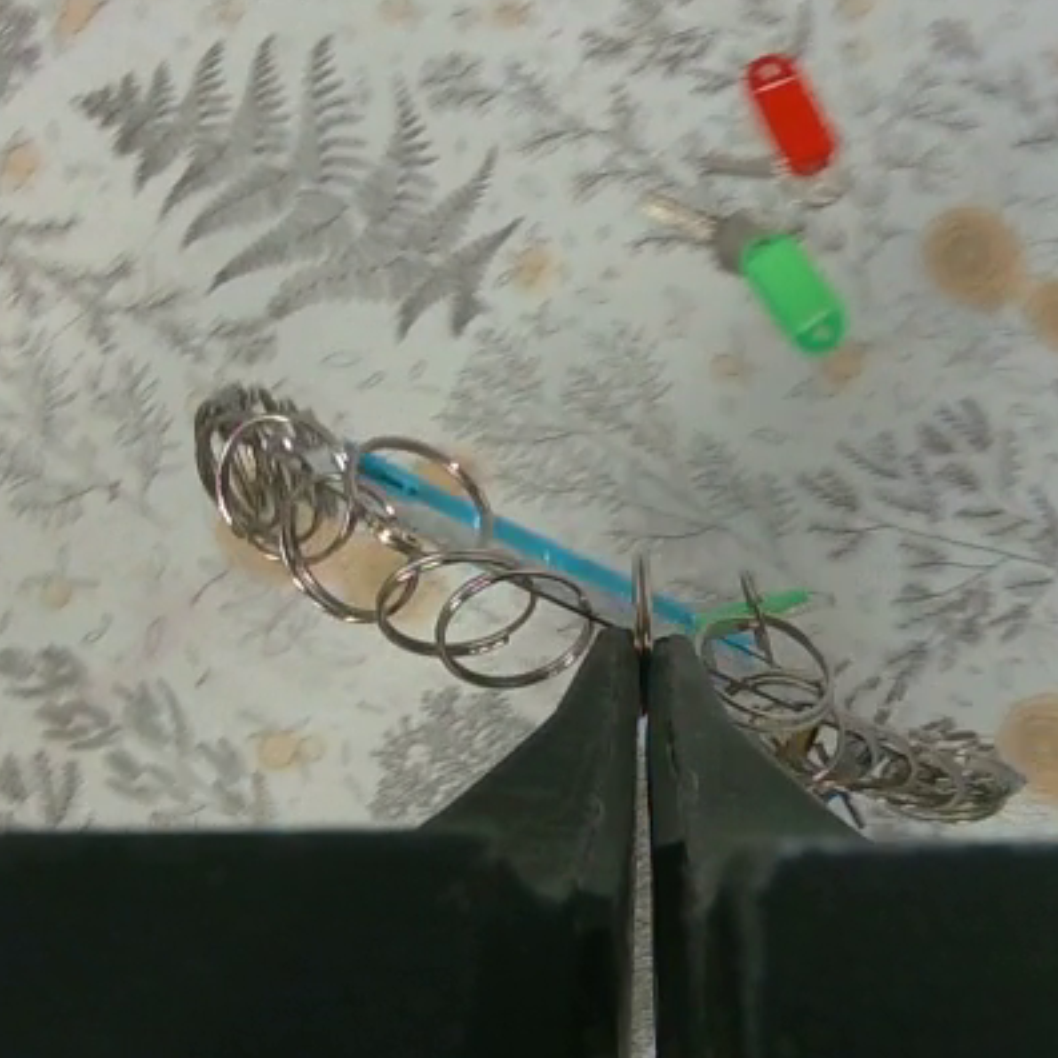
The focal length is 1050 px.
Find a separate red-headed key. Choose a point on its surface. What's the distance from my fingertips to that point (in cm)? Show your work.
Where the fingertips would meet: pixel (646, 659), depth ≈ 14.9 cm
Separate red-headed key: pixel (798, 129), depth ≈ 38.5 cm
Forward = object depth - fingertip depth = 38.5 - 14.9 = 23.6 cm
Right of the fingertips ≈ 5.5 cm
Down from the fingertips ≈ -16.6 cm
Straight-line distance = sqrt(forward^2 + right^2 + down^2) = sqrt(23.6^2 + 5.5^2 + (-16.6)^2) = 29.4 cm
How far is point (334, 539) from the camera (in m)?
0.35
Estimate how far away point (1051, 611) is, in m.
0.38
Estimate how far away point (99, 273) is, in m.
0.35
